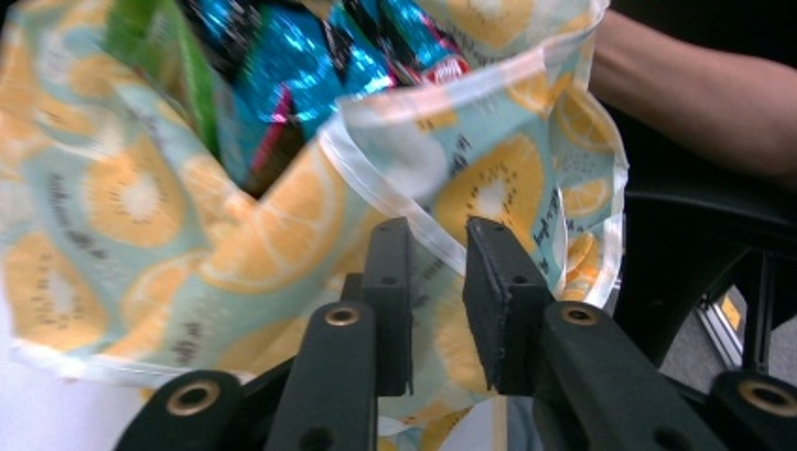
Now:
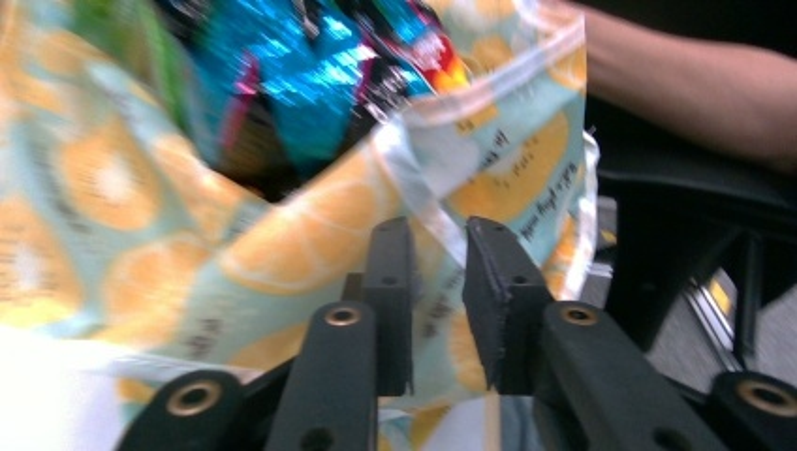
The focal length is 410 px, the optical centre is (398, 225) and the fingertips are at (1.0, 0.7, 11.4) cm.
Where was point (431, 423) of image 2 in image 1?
[441, 435]
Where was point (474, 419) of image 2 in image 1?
[482, 432]
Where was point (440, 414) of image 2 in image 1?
[450, 426]
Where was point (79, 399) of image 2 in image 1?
[92, 410]
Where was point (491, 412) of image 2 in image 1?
[499, 425]
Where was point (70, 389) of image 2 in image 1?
[86, 398]
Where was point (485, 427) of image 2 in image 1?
[493, 439]
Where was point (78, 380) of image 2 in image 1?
[91, 392]
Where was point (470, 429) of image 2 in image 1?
[479, 441]
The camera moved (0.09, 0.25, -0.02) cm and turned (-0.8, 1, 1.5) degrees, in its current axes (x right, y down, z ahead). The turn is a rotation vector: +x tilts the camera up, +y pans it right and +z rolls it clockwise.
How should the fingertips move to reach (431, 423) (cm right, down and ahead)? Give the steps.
Same point in image 1: (441, 435)
Lens distortion: small
With the camera's turn undone = (441, 435) rotated by (0.8, -1, -1.5) degrees = (439, 426)
Shift in x = 439 - 431 = 8 px, too small to triangulate
Estimated depth ~ 18.8 cm
Right of the camera = (x - centre x) * depth / focal length = (431 - 398) * 18.8 / 410 = 1.5 cm
Down from the camera = (y - centre y) * depth / focal length = (423 - 225) * 18.8 / 410 = 9.1 cm
Offset = (right, down, depth) - fingertips = (1.5, 9.1, 18.8) - (1.0, 0.7, 11.4) = (0.5, 8.4, 7.4) cm
Between the fingers? no
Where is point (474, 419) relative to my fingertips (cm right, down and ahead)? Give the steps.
Same point in image 1: (482, 432)
Lens distortion: small
With the camera's turn undone = (482, 432) rotated by (0.8, -1, -1.5) degrees = (479, 422)
Shift in x = 479 - 474 = 5 px, too small to triangulate
Estimated depth ~ 19.7 cm
Right of the camera = (x - centre x) * depth / focal length = (474 - 398) * 19.7 / 410 = 3.7 cm
Down from the camera = (y - centre y) * depth / focal length = (419 - 225) * 19.7 / 410 = 9.3 cm
Offset = (right, down, depth) - fingertips = (3.7, 9.3, 19.7) - (1.0, 0.7, 11.4) = (2.7, 8.6, 8.3) cm
Between the fingers? no
